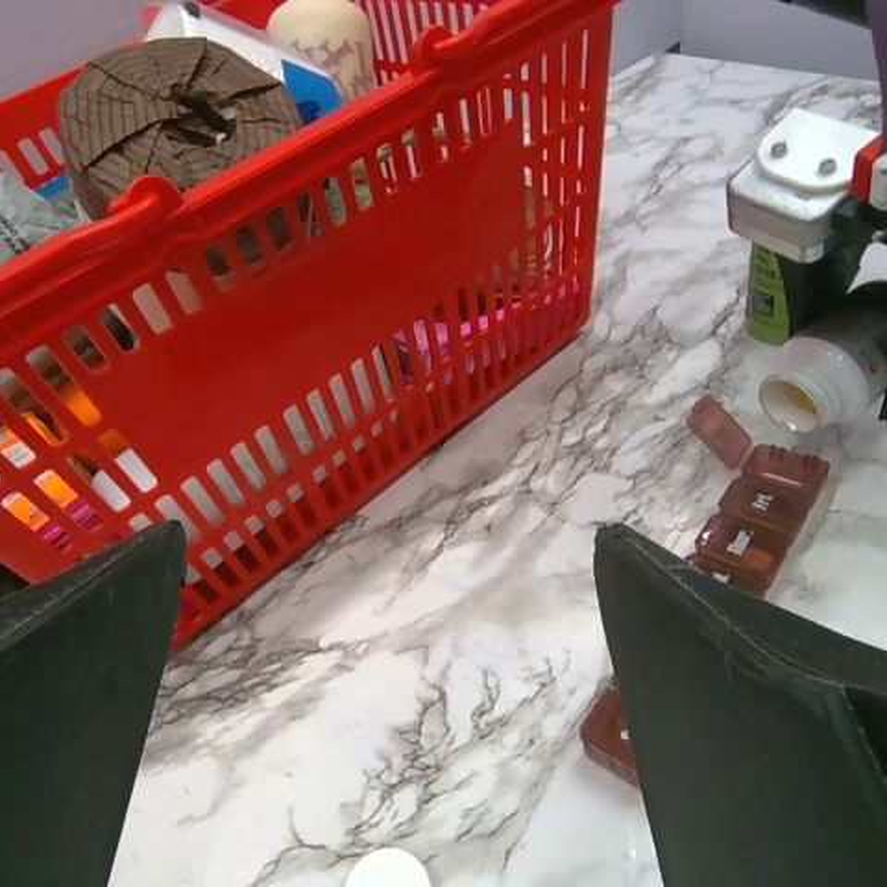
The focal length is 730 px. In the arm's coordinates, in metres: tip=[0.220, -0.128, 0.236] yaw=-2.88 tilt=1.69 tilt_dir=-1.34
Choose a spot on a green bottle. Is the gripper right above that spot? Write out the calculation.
Green bottle: at (765, 291)
Where the gripper would land: (536, 882)
Offset right in the image: about 0.190 m
Offset up in the image: about 0.312 m
Image right, in the arm's axes = (cos(yaw), sin(yaw)) = (cos(-2.88), sin(-2.88)) = (-0.966, -0.259)
Image up, in the arm's axes = (-sin(yaw), cos(yaw)) = (0.259, -0.966)
Move = offset right * image right + offset up * image up = 0.190 * (-0.966, -0.259) + 0.312 * (0.259, -0.966) = (-0.103, -0.351) m
Target = tip + move = (0.220, -0.128) + (-0.103, -0.351) = (0.117, -0.479) m
Length of the move = sqrt((-0.103)^2 + (-0.351)^2) = 0.366 m
Lined up (within 0.02 m)? 0.366 >= 0.02, so no
